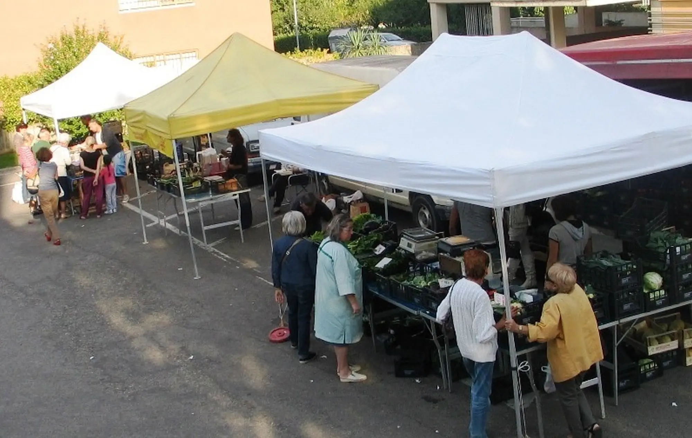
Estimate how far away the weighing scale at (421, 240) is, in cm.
786.7
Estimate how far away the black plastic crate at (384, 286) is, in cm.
771.5
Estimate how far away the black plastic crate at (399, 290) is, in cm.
749.6
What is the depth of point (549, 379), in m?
6.617
